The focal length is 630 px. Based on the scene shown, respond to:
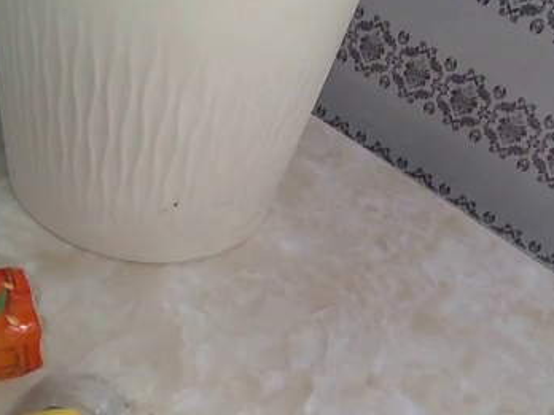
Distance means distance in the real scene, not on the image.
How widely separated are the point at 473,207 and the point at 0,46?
0.51m

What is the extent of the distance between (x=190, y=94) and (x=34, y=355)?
17.4 centimetres

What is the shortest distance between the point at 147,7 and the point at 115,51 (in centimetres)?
3.7

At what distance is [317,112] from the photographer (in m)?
0.78

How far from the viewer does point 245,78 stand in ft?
1.25

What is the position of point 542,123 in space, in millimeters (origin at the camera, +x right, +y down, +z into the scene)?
(269, -86, 618)

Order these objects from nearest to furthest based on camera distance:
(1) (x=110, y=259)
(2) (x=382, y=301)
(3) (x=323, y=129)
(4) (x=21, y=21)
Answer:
(4) (x=21, y=21), (1) (x=110, y=259), (2) (x=382, y=301), (3) (x=323, y=129)

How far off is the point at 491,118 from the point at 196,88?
386mm

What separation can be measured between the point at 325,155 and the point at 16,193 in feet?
0.97

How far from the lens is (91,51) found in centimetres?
36.7

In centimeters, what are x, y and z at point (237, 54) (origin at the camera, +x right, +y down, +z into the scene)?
(-2.2, -8.8, 36.4)

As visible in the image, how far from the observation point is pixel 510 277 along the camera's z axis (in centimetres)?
57.4

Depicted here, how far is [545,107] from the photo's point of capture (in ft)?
2.00

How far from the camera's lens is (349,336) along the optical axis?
1.559 ft

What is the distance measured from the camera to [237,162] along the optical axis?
0.44 metres

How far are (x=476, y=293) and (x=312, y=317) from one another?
16.5cm

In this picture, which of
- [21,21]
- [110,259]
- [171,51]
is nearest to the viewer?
[171,51]

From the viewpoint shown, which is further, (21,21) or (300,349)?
(300,349)

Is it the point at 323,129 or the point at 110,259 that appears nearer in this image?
the point at 110,259

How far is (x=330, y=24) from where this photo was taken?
38.8 centimetres

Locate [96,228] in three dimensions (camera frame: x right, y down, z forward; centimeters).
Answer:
(-12.9, 1.5, 46.2)

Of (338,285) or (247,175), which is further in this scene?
(338,285)

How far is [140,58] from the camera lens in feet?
1.19
